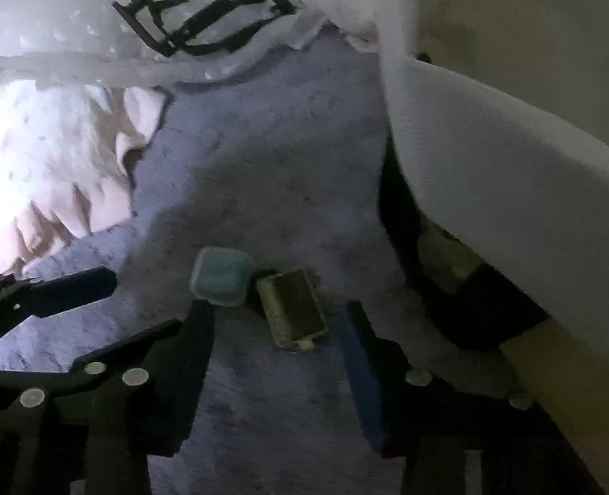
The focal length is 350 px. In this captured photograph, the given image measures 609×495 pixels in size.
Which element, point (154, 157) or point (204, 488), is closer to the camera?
point (204, 488)

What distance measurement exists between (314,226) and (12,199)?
0.270m

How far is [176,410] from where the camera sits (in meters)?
0.070

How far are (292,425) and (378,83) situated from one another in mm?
261

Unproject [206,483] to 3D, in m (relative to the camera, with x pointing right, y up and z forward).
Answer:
(-0.051, -0.132, 0.160)

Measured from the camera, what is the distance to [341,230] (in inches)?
8.51

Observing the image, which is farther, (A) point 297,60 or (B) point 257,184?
(A) point 297,60

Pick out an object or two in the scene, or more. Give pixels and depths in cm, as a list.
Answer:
- white foam liner (525,148): 5.0 cm
- teal box (221,275): 20.4 cm

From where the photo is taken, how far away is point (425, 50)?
244 mm

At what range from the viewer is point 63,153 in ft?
0.789

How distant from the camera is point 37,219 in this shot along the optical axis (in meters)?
0.233

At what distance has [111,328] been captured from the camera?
21.4 centimetres

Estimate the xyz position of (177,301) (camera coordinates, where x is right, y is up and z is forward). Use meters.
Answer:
(-0.080, -0.035, 0.214)

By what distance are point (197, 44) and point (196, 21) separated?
0.090ft

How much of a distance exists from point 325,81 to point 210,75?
0.098 metres

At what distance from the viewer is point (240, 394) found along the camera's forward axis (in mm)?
182

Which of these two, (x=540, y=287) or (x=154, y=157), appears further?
(x=154, y=157)

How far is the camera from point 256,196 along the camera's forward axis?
9.42 inches
